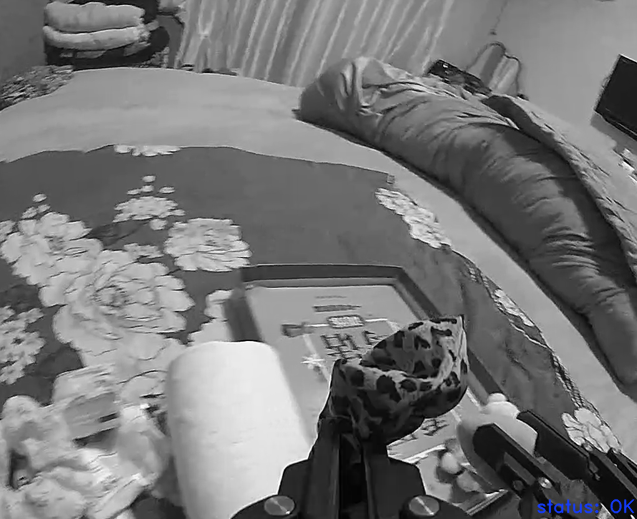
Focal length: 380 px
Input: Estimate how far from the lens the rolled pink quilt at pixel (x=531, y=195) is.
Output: 75.1 cm
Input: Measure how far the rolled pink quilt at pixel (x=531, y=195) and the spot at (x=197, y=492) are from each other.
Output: 83.4 cm
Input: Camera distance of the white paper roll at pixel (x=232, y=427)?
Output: 20.4 cm
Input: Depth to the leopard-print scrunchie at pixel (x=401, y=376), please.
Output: 9.6 cm
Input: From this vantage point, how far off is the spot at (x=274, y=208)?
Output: 60.9 cm
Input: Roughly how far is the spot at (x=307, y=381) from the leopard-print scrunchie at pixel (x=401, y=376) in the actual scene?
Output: 25.6 cm
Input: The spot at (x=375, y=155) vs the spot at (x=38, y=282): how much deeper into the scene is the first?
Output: 71.0 cm
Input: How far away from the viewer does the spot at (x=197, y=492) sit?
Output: 17.8 cm
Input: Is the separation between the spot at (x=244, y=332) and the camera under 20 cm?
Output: no
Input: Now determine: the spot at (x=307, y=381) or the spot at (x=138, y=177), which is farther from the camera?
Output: the spot at (x=138, y=177)
